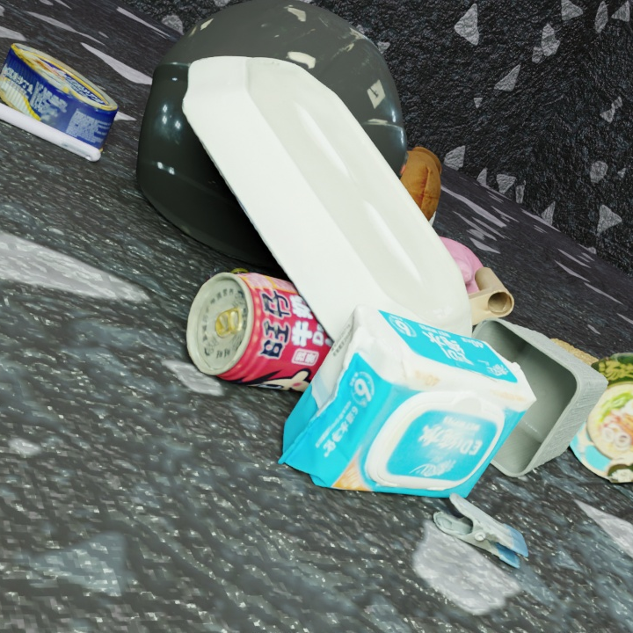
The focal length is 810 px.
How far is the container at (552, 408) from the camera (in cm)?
62.6
